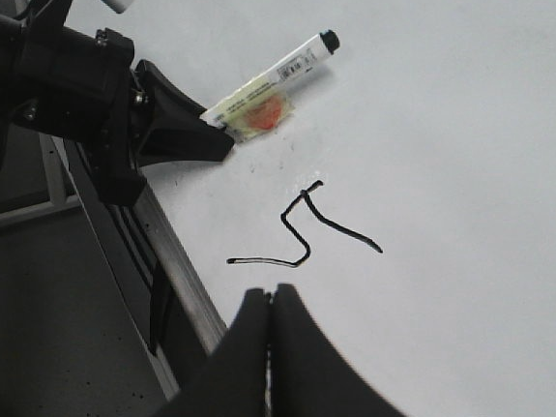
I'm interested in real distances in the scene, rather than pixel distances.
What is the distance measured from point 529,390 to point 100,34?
0.301 m

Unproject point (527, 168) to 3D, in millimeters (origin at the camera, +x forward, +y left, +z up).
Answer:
(254, -133, 21)

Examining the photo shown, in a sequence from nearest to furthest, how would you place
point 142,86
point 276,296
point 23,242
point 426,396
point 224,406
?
point 224,406 < point 276,296 < point 426,396 < point 142,86 < point 23,242

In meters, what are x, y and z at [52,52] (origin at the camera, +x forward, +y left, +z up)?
(0.259, 0.124, 0.085)

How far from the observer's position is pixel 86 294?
1157mm

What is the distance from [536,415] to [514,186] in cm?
11.3

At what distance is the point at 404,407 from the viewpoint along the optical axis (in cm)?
25.9

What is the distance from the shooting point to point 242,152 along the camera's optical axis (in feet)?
1.138

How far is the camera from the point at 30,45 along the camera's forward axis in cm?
25.1

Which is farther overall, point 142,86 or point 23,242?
point 23,242

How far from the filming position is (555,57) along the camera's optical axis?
259mm

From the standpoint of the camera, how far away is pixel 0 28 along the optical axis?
0.819 ft

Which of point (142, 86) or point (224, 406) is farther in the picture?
point (142, 86)

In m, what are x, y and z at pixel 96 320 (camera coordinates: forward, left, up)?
(1.125, 0.427, -0.263)

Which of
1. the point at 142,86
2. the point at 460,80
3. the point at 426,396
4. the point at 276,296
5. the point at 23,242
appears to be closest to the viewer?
the point at 276,296

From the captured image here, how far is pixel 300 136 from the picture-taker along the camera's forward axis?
32.7 cm

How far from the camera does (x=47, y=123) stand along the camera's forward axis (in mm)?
283

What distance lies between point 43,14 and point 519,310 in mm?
288

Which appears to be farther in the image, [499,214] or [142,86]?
[142,86]

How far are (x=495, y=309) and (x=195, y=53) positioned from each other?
0.292 metres

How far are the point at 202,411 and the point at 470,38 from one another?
0.283 m

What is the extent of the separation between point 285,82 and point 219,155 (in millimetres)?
72

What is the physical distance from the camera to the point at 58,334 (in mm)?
1142
